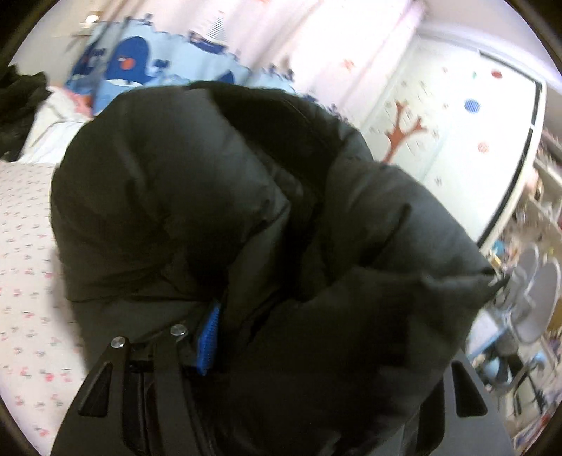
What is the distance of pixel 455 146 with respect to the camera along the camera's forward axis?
0.985 metres

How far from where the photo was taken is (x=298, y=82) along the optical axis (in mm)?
889

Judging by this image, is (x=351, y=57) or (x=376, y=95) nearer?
(x=351, y=57)

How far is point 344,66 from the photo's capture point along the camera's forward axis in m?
0.976

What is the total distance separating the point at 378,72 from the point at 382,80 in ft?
0.339

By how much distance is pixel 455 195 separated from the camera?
3.325 ft

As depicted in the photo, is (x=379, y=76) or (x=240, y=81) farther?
(x=379, y=76)

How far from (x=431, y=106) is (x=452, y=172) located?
533 mm

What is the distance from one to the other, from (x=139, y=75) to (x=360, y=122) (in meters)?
1.467

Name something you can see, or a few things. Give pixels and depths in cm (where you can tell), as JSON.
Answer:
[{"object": "floral bedsheet", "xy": [25, 274]}, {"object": "big dark puffer jacket", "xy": [218, 196]}, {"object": "pink curtain", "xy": [316, 46]}, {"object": "tree sticker", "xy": [397, 136], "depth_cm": 130.6}]

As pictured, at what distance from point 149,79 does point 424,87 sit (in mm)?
1777

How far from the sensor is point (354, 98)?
1.199 m

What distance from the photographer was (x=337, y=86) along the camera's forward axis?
3.465 ft

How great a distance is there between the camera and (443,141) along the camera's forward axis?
1044 mm

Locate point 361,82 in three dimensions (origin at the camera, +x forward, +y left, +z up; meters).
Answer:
(1.121, -0.536, 1.030)

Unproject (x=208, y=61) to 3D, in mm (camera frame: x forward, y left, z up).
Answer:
(700, 330, 782)

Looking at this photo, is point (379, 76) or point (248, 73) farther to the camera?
point (379, 76)

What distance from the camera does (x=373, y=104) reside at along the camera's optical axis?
132.8 centimetres
